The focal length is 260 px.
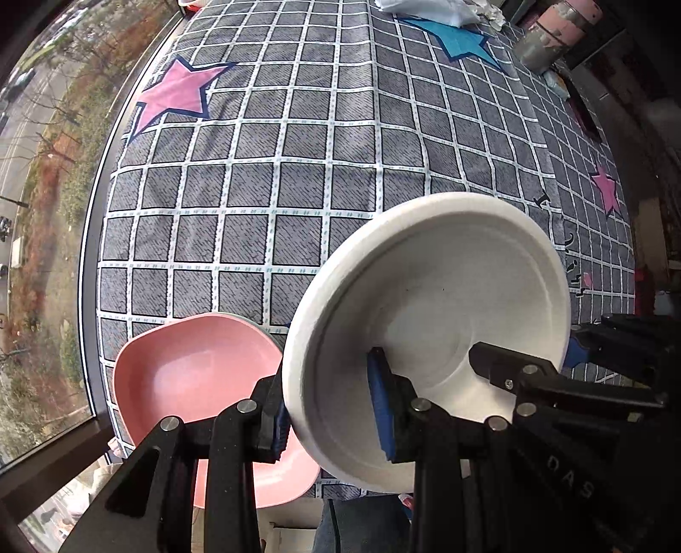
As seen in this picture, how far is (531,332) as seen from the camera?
12.0 centimetres

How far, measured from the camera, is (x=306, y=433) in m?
0.088
